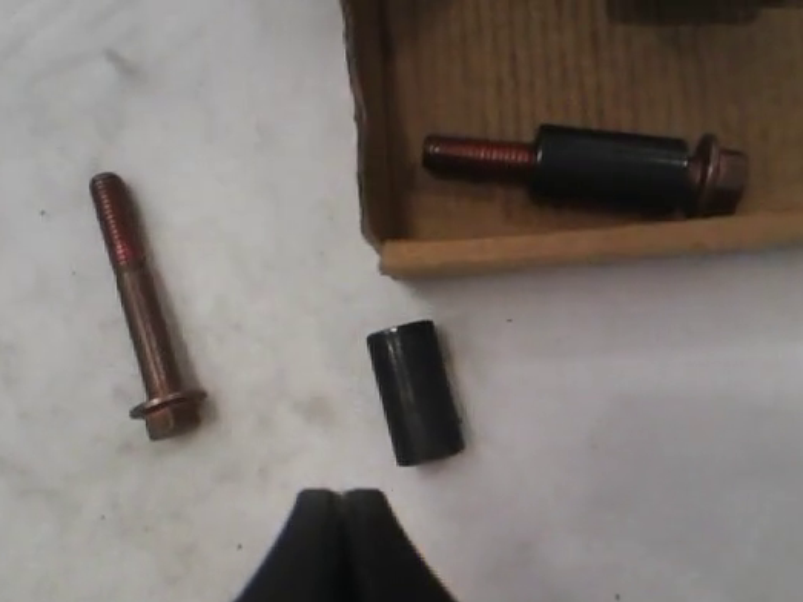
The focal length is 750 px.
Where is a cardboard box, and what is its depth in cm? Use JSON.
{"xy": [588, 244], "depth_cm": 15.4}
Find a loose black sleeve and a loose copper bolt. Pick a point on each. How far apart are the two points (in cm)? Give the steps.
Loose black sleeve: pixel (415, 393), depth: about 18.3 cm
Loose copper bolt: pixel (142, 307), depth: about 19.8 cm
Offset across the image: about 7.4 cm
Depth offset = 19.8 - 18.3 = 1.5 cm
Distance = sqrt(offset across the image^2 + depth offset^2) = sqrt(7.4^2 + 1.5^2) = 7.6 cm
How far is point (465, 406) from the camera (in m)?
0.195
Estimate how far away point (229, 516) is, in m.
0.201
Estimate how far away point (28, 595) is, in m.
0.208
